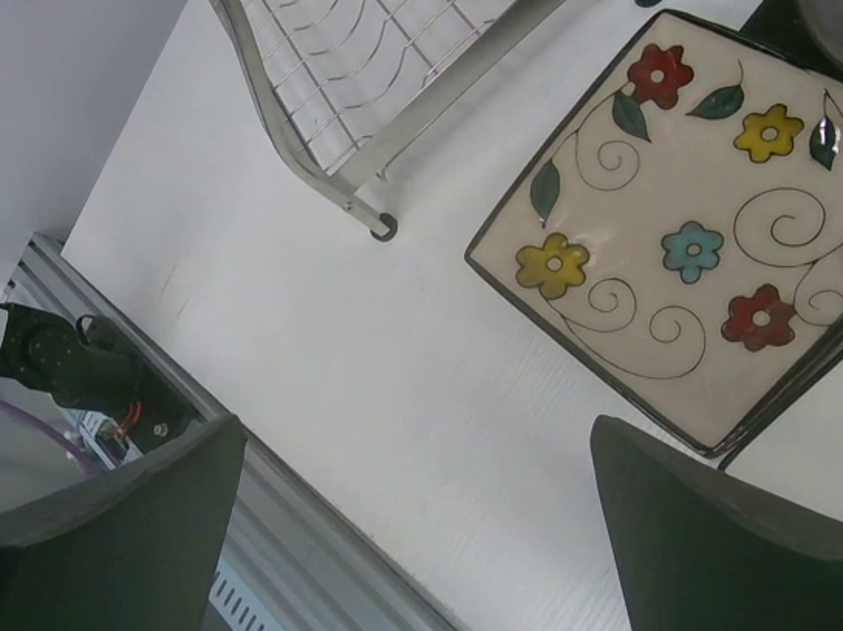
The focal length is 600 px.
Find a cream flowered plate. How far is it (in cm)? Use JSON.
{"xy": [706, 231], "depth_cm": 36.5}
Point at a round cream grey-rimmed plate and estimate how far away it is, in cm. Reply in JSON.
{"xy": [829, 11], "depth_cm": 33.4}
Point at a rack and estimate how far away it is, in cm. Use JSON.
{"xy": [351, 68], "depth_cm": 49.6}
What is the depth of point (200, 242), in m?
0.623
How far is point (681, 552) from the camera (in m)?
0.101
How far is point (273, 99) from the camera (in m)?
0.347
